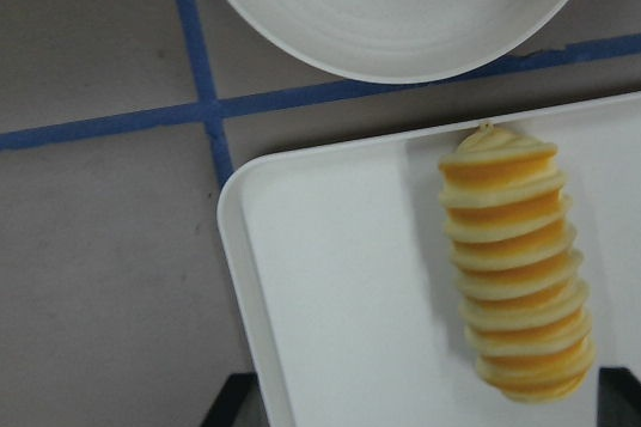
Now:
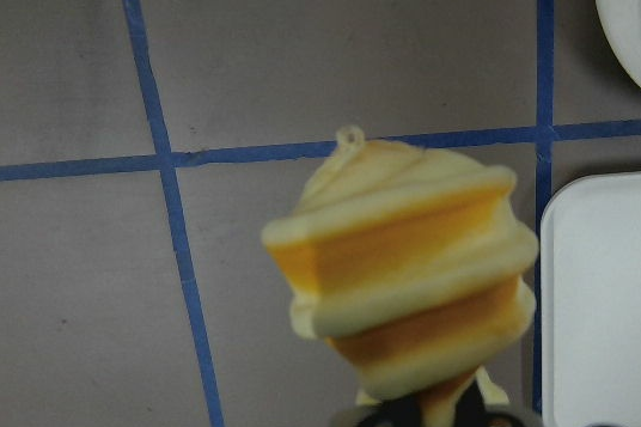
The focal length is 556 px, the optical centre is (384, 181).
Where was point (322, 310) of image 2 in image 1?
moved
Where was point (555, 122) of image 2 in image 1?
[220, 95]
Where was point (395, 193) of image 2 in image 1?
moved
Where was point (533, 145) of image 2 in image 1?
[201, 125]
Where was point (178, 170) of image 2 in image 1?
out of view
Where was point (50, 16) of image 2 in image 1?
out of view
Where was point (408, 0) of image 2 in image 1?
out of view
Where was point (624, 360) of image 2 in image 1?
[368, 371]
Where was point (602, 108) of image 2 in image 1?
[270, 75]
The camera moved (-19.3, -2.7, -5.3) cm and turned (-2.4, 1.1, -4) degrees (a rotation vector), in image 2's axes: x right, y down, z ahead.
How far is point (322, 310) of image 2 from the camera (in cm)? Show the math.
Match in image 1: it moved, so can't triangulate
Depth by eye ~ 11.3 cm
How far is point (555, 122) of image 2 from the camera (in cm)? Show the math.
Match in image 1: (220, 95)
Lens distortion: small
Corrected for the turn = (220, 95) rotated by (2.4, -1.1, 4) degrees = (214, 59)
Disparity in x = 214 - 555 = -341 px
Pixels from centre = 214 - 384 = -170 px
Depth = (focal length * move right - pixels from centre * move ahead) / disparity = (556 * (-19.3) - (-170) * (-5.3)) / (-341) = (-10730.8 - 901) / (-341) = -11631.8 / (-341) = 34.1 cm
